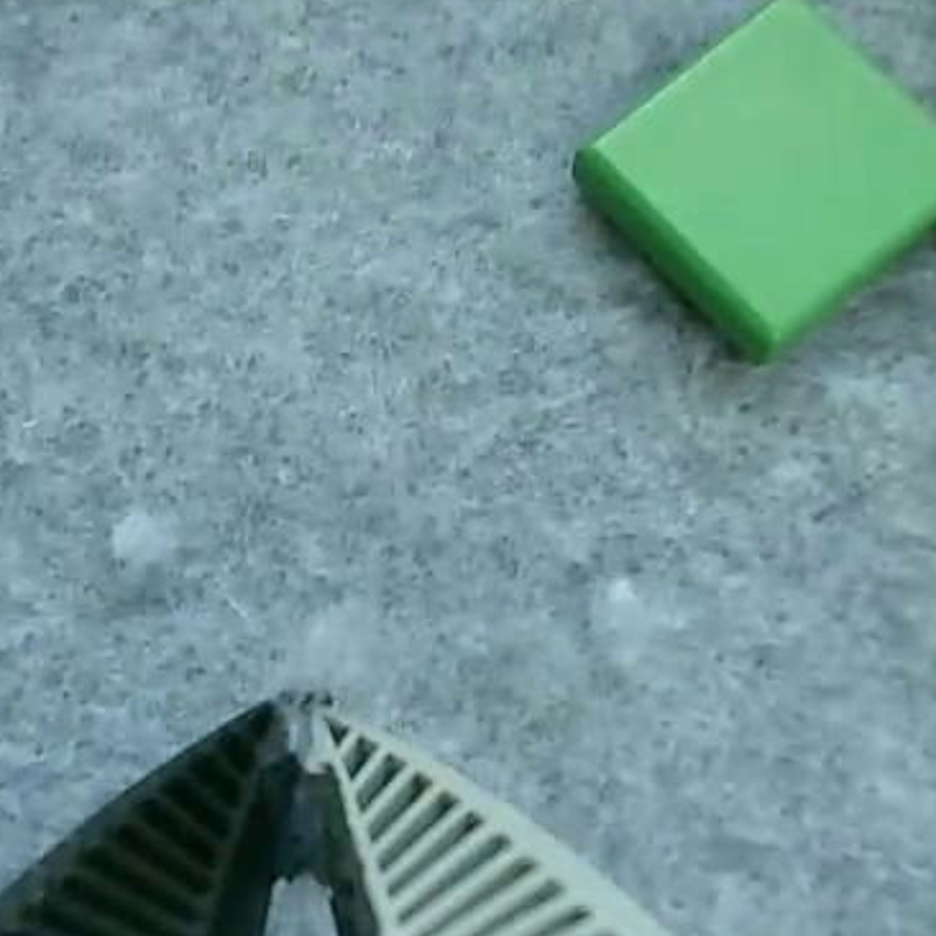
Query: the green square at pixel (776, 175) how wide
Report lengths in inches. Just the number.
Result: 1.4
